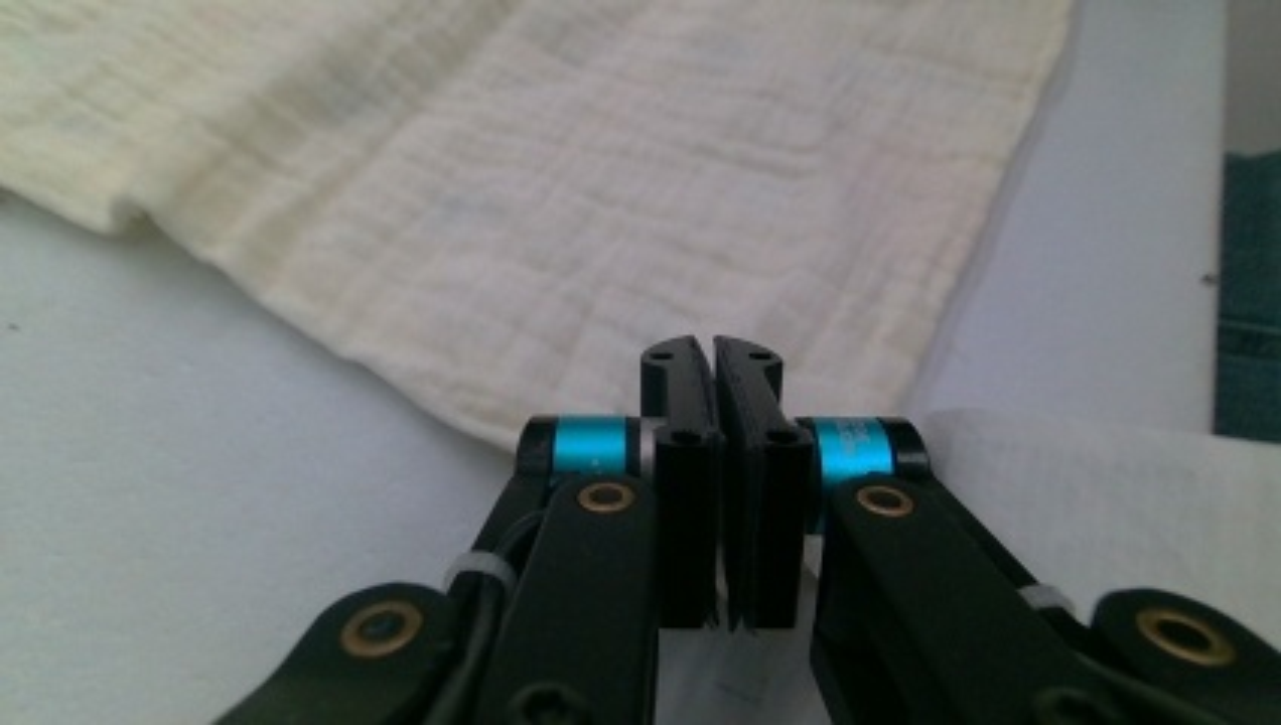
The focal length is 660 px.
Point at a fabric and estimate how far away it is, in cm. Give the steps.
Pixel: (515, 188)
Edges: (86, 223), (980, 223)
Apparent span = 980 - 86 = 894 px
Physical span ≈ 20.5 cm
Distance = focal length · physical span / apparent span = 660 · 20.5 / 894 = 15.1 cm
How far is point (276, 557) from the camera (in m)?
0.111
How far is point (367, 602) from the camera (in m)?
0.060
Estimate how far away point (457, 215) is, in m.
0.150
